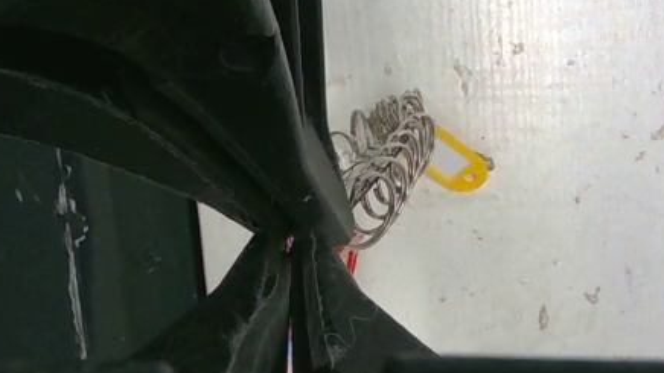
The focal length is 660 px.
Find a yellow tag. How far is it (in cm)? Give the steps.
Location: (457, 171)
Edges: (432, 149), (482, 185)
Span in pixels = √((482 − 432)² + (185 − 149)²) = 62 px
Actual span ≈ 2.7 cm
Depth = focal length × actual span ÷ span in pixels = 660 × 2.7 ÷ 62 = 28.7 cm
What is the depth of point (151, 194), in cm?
31.9
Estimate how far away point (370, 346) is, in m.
0.082
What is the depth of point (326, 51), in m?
0.300
